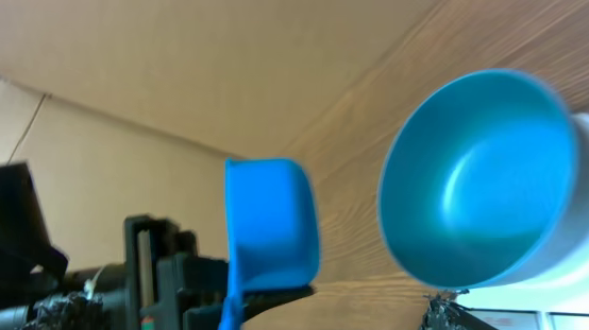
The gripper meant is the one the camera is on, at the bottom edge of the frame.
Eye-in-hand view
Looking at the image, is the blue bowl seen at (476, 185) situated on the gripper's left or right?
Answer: right
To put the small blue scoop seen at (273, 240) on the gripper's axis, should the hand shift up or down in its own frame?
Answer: down
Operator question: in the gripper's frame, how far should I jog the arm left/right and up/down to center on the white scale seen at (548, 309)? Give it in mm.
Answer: 207 right, 113 down
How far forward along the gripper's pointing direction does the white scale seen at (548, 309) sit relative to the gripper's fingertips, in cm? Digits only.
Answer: 12.1
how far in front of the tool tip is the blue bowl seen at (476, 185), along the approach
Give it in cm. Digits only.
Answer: 21.2
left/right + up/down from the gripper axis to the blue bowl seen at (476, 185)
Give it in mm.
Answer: 189 right, 53 down
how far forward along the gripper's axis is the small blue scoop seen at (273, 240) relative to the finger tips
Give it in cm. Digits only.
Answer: 8.5
